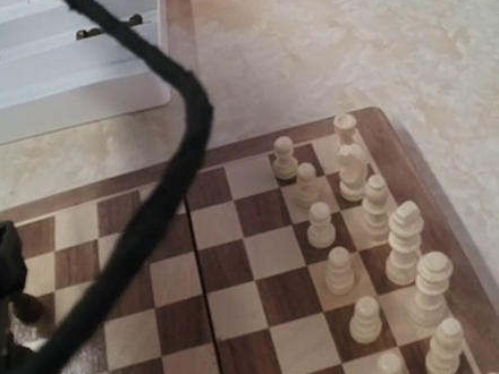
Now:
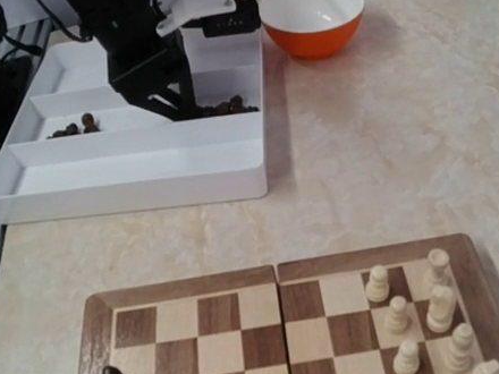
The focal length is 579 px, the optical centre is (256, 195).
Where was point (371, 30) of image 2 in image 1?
out of view
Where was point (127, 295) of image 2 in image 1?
[25, 209]
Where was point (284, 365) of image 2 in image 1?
[191, 253]
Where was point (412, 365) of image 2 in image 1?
[326, 232]
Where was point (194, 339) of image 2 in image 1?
[94, 241]
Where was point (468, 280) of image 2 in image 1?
[383, 148]
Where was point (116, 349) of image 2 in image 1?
hidden
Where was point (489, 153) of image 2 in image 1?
[399, 38]
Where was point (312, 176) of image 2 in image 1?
[216, 78]
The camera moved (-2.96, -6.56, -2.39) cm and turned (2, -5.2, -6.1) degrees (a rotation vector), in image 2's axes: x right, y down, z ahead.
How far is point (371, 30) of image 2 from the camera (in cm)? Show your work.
Same point in image 1: out of view, so can't triangulate
Depth by eye ≈ 66.6 cm
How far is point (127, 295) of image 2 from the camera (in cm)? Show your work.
Same point in image 1: (25, 209)
Lens distortion: too large to triangulate
Depth by eye ≈ 41.9 cm
